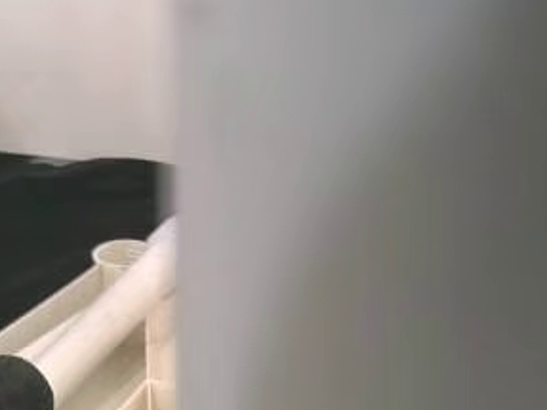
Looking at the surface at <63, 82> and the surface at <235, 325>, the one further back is the surface at <63, 82>.
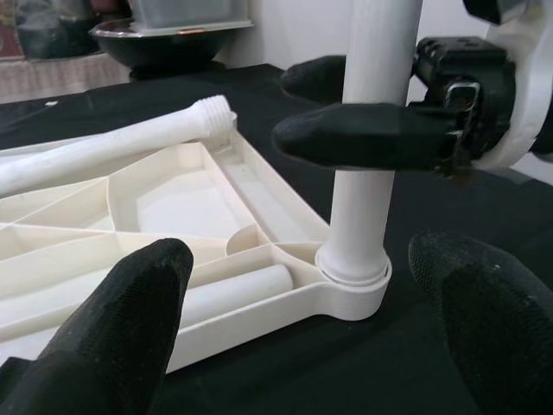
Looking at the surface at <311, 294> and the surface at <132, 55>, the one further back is the surface at <132, 55>.
